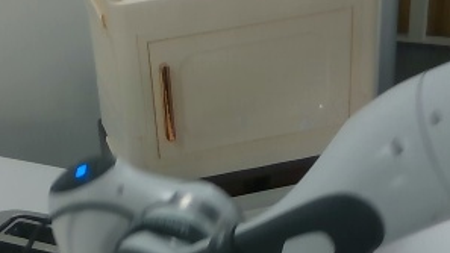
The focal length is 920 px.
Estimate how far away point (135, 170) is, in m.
0.822
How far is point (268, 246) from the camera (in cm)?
68.0
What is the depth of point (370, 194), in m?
0.654
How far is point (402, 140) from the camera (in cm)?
64.7
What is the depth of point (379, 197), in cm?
65.5
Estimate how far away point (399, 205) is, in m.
0.658
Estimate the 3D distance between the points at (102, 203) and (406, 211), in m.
0.276
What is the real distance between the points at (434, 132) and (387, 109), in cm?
4.2
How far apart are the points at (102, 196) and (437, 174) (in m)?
0.298
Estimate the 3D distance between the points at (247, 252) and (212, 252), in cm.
2.8
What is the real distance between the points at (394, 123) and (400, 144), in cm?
1.7
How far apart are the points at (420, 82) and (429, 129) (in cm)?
3.7
